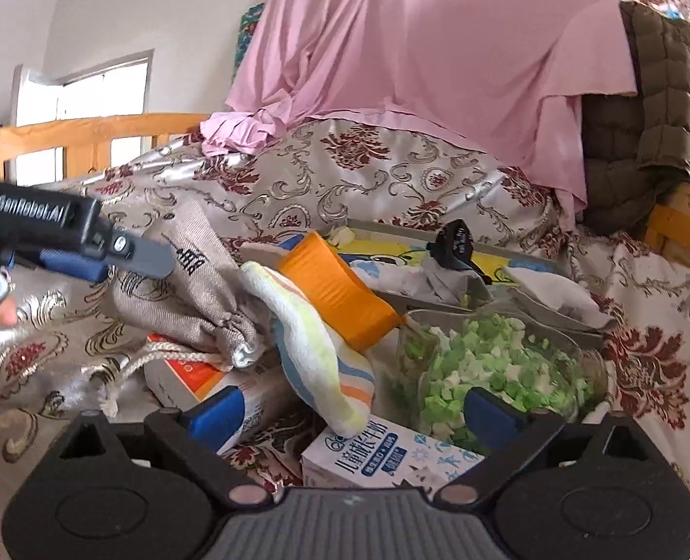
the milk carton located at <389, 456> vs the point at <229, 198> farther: the point at <229, 198>
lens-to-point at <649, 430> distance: 193 mm
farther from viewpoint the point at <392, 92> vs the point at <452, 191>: the point at <392, 92>
